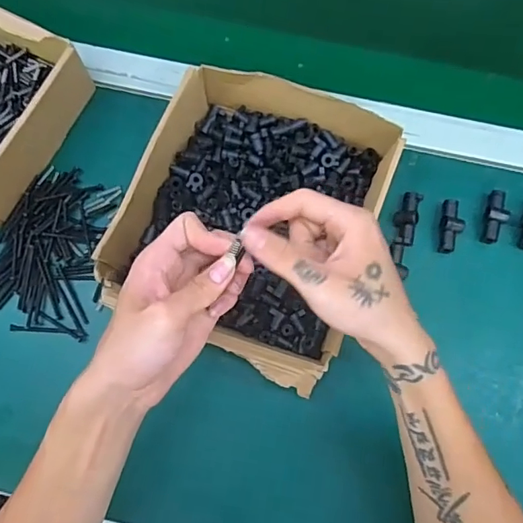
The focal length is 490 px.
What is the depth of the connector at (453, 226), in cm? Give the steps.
Edge pixels: (455, 200), (447, 253)
Real size ≈ 5.1 cm
Size in the image = √((455 - 447)² + (253 - 200)²) = 54 px
Depth = focal length × real size / size in the image = 490 × 5.1 / 54 = 46.3 cm
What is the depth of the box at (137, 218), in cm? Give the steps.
Edge pixels: (324, 93), (210, 343)
Real size ≈ 24.9 cm
Size in the image = √((324 - 210)² + (343 - 93)²) = 275 px
Depth = focal length × real size / size in the image = 490 × 24.9 / 275 = 44.4 cm
